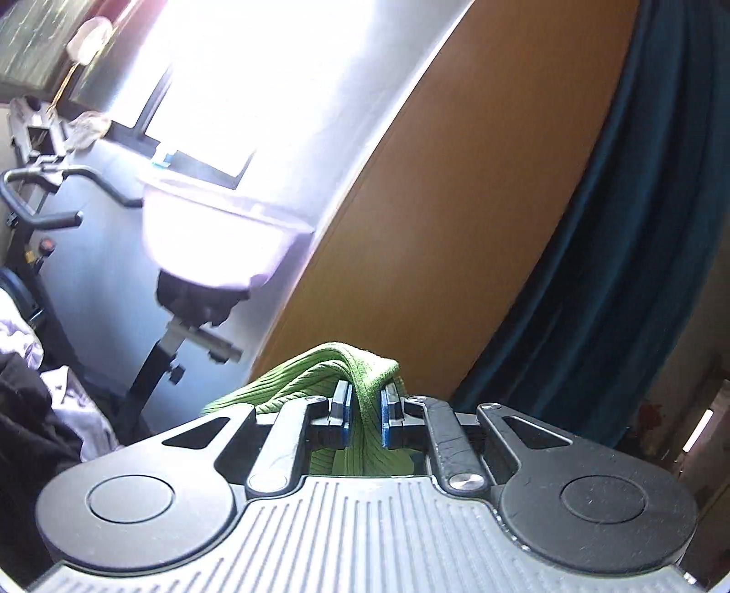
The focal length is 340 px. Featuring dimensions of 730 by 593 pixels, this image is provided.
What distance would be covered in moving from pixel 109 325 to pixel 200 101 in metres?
0.779

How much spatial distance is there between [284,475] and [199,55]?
1.272m

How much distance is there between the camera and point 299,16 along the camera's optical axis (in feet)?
2.676

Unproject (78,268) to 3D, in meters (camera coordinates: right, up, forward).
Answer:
(-0.898, 0.098, 0.771)

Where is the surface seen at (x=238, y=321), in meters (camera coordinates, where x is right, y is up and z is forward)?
(-0.335, -0.057, 0.849)

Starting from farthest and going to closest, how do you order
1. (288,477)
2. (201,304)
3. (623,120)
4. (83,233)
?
(83,233)
(201,304)
(623,120)
(288,477)

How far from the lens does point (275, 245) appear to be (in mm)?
666

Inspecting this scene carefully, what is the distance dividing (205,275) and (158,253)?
108 millimetres

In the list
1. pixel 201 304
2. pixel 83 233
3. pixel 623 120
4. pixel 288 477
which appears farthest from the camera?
pixel 83 233

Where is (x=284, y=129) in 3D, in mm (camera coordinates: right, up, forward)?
(-249, 524, 928)

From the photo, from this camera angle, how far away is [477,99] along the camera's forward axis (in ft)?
1.213

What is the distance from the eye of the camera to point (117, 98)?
80.6cm

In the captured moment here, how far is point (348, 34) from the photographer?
0.845 m

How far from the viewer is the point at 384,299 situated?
45.8cm

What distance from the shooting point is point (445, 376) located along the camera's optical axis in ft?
1.690

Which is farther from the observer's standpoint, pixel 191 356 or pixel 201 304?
pixel 191 356

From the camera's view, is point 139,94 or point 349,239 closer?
point 349,239

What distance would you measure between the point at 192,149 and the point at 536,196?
1.004 meters

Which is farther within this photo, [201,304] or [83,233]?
[83,233]

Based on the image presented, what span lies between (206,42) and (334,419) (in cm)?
128.1

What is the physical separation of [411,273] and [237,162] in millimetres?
790

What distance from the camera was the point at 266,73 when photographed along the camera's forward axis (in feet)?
2.862

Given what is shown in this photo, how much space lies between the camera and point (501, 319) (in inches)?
18.90
